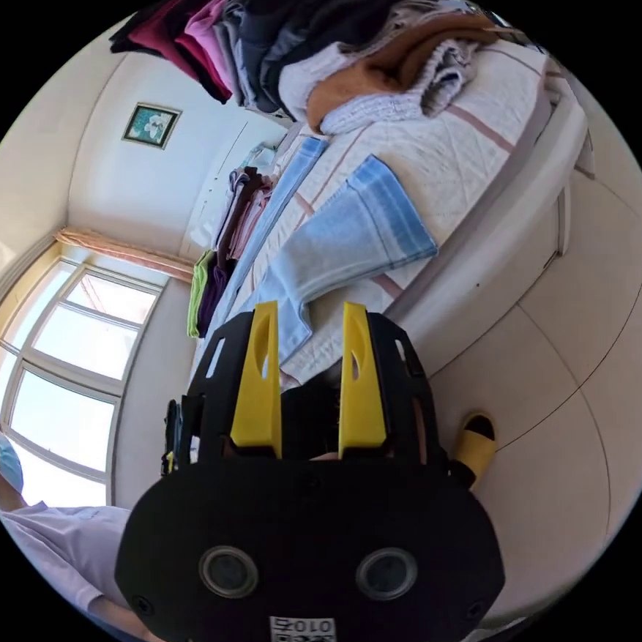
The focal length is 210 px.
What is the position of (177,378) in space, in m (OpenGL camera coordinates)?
(-1.202, -0.466, -1.431)

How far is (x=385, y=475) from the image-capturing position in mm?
44

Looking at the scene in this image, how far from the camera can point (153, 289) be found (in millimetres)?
1998

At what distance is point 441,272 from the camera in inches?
8.18

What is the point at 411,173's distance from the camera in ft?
0.506

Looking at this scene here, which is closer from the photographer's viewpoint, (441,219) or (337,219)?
(441,219)

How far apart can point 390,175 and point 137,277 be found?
2947 millimetres

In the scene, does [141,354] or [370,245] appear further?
[141,354]

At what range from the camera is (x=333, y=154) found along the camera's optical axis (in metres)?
0.280

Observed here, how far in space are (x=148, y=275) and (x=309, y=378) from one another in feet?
9.024

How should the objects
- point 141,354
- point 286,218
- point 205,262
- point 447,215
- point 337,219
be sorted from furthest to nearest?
point 141,354 > point 205,262 > point 286,218 > point 337,219 > point 447,215

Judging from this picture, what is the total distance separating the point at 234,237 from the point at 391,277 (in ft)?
2.057

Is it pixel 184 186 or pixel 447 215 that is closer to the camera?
pixel 447 215

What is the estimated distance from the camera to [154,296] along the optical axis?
2.005 m

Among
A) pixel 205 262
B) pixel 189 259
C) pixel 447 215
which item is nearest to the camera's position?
pixel 447 215

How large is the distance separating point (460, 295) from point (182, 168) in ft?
8.685

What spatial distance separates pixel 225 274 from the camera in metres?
0.725

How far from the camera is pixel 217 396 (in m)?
0.067

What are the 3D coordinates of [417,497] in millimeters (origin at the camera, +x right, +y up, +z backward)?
(26, -46, -39)

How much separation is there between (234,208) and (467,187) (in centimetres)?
63.9

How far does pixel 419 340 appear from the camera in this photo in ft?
0.817

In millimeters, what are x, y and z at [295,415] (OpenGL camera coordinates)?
(-33, -121, -247)

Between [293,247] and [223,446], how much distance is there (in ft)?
0.691
